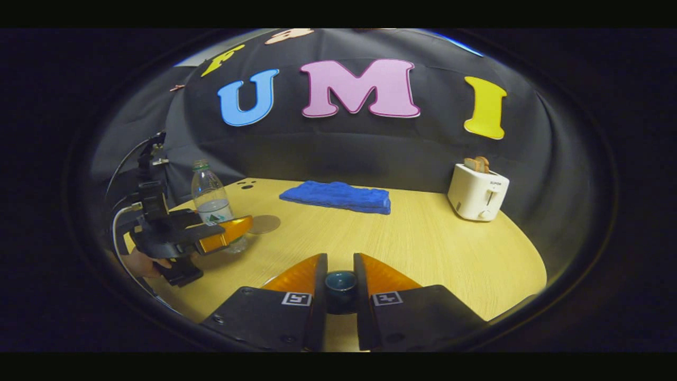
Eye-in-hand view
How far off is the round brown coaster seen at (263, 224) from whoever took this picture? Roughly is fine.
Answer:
about 396 millimetres
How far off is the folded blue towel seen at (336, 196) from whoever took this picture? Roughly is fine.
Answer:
about 520 millimetres
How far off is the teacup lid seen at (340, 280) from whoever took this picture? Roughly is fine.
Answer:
about 105 millimetres
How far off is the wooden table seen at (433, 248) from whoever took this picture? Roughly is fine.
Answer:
about 297 millimetres
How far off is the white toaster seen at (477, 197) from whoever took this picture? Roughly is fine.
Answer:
about 342 millimetres
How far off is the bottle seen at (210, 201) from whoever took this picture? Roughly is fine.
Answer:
about 214 millimetres
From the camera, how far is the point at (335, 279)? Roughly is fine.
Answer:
about 105 millimetres
